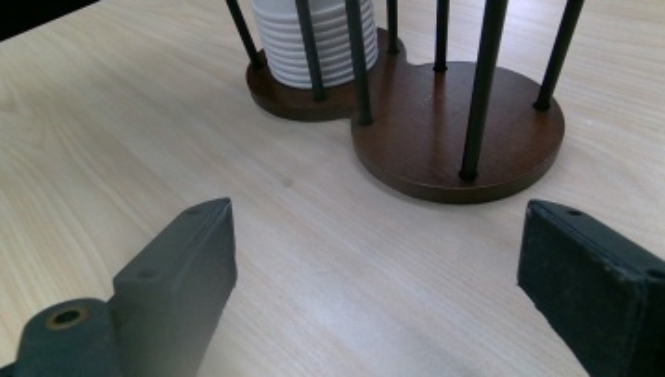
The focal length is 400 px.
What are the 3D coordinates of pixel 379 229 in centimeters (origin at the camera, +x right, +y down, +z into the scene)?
(2.1, 1.8, 18.1)

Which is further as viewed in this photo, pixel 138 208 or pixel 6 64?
pixel 6 64

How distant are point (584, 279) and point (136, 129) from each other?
26.9cm

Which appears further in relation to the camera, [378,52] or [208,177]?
[378,52]

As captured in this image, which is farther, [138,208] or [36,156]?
[36,156]

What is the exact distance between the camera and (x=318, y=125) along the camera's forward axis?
240 mm

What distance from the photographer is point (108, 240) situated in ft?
0.665

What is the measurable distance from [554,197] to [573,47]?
13.6 cm

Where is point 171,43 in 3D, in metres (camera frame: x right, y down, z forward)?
(-0.139, -0.126, 0.354)

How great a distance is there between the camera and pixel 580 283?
76mm

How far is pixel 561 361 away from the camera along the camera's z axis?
131mm

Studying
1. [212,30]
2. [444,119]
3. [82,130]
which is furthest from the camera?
[212,30]

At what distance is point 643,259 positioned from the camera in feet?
0.226

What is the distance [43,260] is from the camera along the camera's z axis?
200 millimetres

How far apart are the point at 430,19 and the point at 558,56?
152 millimetres

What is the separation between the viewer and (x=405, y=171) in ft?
0.620

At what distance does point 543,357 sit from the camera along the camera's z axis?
0.133m

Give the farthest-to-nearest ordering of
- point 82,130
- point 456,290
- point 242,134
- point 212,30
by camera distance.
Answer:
point 212,30, point 82,130, point 242,134, point 456,290

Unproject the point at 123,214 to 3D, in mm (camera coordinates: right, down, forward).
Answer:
(-110, 14, 214)

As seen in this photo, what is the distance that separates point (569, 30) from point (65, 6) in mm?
627

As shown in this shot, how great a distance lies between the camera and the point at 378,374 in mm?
138

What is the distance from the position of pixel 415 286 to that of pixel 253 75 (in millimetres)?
183

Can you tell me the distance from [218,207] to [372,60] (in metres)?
0.191
